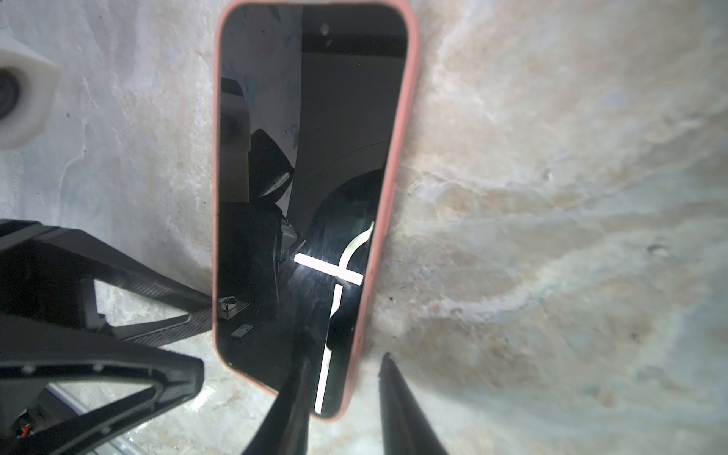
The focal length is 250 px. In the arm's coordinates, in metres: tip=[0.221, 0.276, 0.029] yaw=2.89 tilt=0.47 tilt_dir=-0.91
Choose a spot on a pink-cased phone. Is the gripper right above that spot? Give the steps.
Pink-cased phone: at (367, 289)
Spot straight below the gripper: (350, 358)
Error right in the picture ~ 0.006 m
Error up in the picture ~ 0.027 m
Picture right, in the arm's axes = (cos(yaw), sin(yaw)) = (cos(2.89), sin(2.89)) = (-0.969, 0.249)
Picture up, in the arm's axes = (-sin(yaw), cos(yaw)) = (-0.249, -0.969)
Move = error right * picture right + error up * picture up = 0.006 * (-0.969, 0.249) + 0.027 * (-0.249, -0.969) = (-0.013, -0.025) m
Goal = tip + move = (0.221, 0.276) + (-0.013, -0.025) = (0.208, 0.251) m
Length of the move = sqrt((-0.013)**2 + (-0.025)**2) = 0.028 m
Lined up (within 0.02 m)? 0.028 >= 0.02, so no
